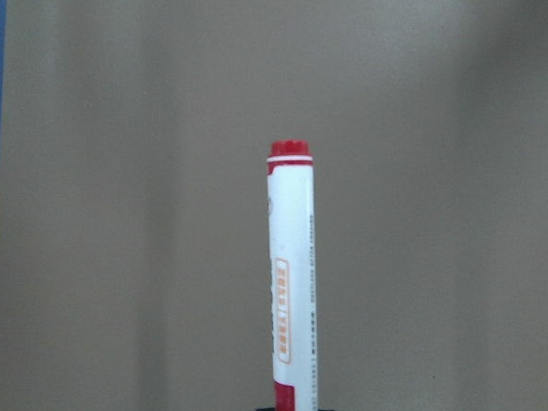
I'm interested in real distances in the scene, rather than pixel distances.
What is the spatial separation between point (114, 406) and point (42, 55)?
0.743 ft

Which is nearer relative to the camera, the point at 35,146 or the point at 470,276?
the point at 35,146

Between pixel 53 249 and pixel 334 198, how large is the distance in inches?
7.15

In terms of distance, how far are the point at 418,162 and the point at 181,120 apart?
15.7 centimetres

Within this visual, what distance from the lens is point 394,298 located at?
288 mm

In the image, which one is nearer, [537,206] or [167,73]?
[167,73]

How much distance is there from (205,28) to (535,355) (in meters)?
0.31

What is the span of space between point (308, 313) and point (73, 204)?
0.654ft

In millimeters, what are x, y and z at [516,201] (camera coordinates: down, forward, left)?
(-3, 296, -163)

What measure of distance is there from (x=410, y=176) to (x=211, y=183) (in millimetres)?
131

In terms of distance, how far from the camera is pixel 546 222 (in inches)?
11.71

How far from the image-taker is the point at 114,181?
0.899 ft

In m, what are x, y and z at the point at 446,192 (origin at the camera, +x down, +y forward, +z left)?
(-0.008, 0.292, -0.114)

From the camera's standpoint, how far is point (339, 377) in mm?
286

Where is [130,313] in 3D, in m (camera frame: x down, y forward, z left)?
(0.069, 0.275, 0.091)

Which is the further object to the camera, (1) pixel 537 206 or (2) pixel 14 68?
(1) pixel 537 206

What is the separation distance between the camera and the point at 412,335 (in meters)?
0.29

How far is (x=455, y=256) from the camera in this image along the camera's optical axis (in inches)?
11.50

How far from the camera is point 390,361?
28.8 cm

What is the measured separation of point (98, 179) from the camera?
0.27 m

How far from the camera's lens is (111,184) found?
10.78 inches
